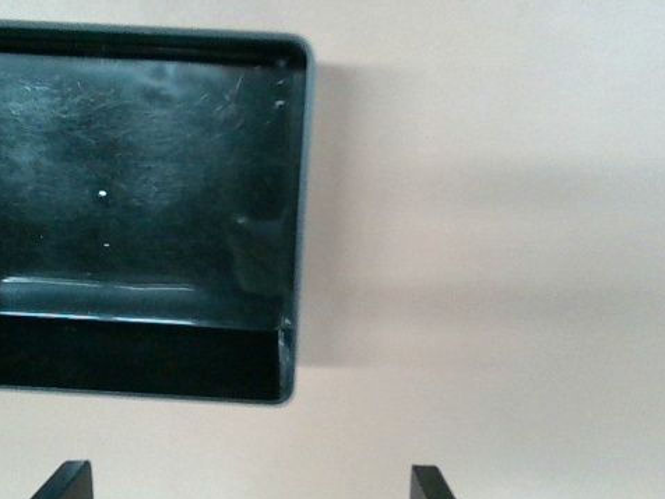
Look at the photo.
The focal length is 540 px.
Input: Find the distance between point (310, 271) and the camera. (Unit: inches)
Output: 17.3 in.
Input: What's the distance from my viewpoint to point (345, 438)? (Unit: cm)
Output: 48.1 cm.
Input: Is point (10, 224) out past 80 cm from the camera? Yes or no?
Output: No.
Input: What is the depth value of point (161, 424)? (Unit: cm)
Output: 47.4 cm.
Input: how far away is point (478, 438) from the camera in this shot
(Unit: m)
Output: 0.487 m.
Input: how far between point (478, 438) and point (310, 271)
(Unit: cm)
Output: 21.8 cm.
